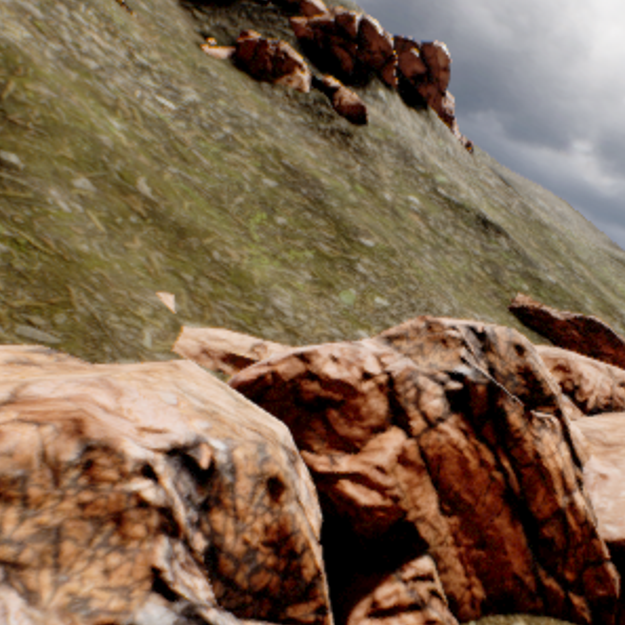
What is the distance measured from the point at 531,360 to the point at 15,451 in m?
21.1

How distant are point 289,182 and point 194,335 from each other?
72.3ft

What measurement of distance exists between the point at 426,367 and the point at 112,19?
38.3 m

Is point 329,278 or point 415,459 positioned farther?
point 329,278

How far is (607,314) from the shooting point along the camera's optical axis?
59806mm

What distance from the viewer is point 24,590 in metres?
11.2

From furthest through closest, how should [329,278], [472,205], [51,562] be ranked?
[472,205], [329,278], [51,562]

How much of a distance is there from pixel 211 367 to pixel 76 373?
30.4 feet

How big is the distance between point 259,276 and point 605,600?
21.9 meters

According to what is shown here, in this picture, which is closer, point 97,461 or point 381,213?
point 97,461

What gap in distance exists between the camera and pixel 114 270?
2927cm

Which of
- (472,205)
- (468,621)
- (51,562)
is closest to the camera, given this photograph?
(51,562)

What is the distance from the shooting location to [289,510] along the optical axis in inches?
627

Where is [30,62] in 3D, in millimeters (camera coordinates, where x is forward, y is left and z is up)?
(37325, 12599, 11390)

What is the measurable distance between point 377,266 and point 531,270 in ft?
73.3

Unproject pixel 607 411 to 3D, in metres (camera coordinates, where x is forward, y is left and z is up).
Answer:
(40.75, -19.22, -6.37)

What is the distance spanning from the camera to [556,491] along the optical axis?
964 inches

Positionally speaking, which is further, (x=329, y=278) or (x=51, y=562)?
(x=329, y=278)

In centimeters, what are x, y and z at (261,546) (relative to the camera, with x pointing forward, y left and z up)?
(1512, 107, -528)

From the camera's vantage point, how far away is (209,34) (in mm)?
65974

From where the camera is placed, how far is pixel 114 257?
30.0 metres

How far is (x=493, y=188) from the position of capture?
75.4 m

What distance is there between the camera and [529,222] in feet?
238
